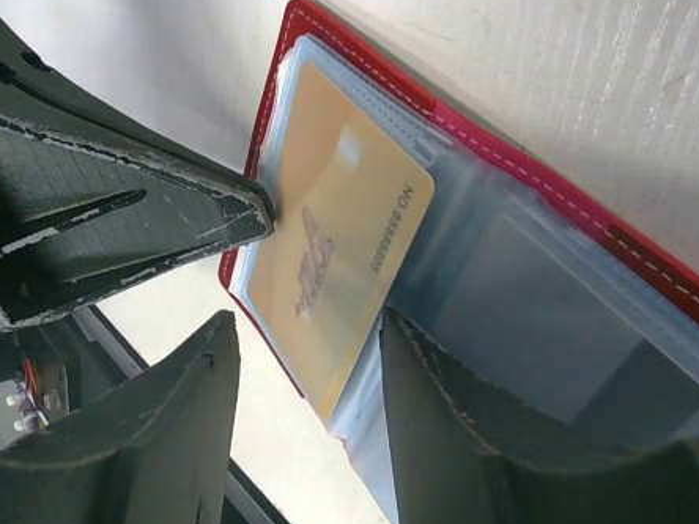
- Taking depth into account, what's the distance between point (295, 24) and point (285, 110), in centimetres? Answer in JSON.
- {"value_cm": 2.4}
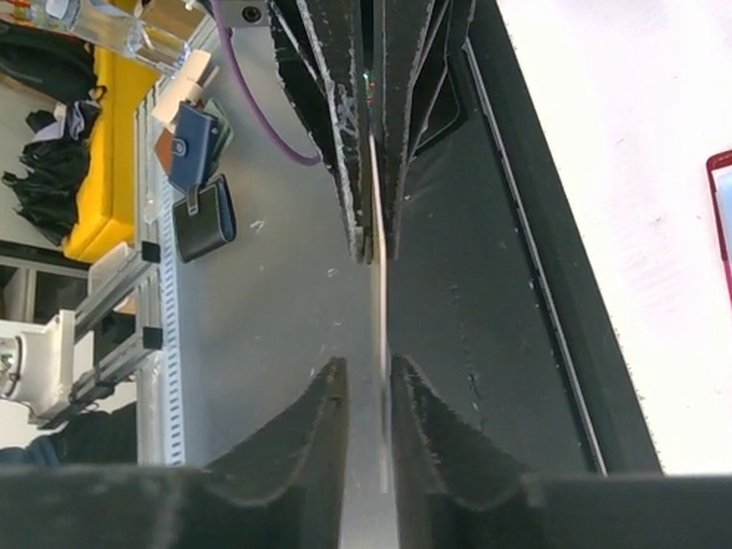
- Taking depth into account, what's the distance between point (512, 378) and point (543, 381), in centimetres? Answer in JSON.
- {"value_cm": 2.1}
